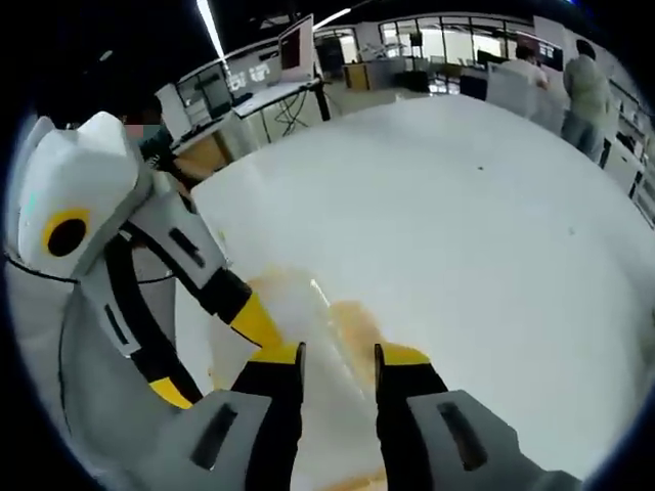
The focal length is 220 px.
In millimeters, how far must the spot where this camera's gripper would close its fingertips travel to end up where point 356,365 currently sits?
77

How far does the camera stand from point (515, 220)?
9.30 inches

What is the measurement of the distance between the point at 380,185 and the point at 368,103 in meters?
3.765

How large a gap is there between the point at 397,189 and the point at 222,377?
358mm

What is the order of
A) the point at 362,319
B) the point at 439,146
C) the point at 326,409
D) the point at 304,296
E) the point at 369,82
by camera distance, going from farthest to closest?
1. the point at 369,82
2. the point at 439,146
3. the point at 304,296
4. the point at 362,319
5. the point at 326,409

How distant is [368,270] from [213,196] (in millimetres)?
433

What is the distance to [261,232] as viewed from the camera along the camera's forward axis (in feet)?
1.081

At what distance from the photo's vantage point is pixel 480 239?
233 mm

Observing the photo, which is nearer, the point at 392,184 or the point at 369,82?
the point at 392,184

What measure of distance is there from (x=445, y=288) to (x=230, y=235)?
336 mm

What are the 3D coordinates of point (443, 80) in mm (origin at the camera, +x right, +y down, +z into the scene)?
(2217, -3467, 3031)

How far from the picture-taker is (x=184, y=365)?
207mm

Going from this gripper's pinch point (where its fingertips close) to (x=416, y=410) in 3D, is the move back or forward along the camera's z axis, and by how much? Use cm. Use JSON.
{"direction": "back", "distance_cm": 7.9}

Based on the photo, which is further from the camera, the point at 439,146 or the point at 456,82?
the point at 456,82

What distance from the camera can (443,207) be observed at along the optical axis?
0.281 m

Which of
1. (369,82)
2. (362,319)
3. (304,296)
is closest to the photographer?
(362,319)

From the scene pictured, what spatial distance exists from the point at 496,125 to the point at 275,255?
718 millimetres

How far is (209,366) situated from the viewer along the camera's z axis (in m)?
0.204

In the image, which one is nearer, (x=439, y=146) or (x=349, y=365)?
(x=349, y=365)

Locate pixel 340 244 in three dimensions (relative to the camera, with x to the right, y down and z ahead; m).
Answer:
(0.006, -0.005, 0.279)

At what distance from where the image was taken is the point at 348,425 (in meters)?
0.146

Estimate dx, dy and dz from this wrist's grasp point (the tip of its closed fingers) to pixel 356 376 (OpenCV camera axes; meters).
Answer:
(0.008, 0.063, 0.047)

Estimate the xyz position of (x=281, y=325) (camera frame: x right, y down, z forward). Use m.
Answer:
(-0.059, 0.085, 0.224)

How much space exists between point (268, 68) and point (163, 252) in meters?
5.042

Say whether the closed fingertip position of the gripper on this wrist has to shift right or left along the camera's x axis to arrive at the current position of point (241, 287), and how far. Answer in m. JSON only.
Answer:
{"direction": "left", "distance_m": 0.060}

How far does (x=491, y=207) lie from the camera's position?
26.1 cm

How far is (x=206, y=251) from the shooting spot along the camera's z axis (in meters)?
0.097
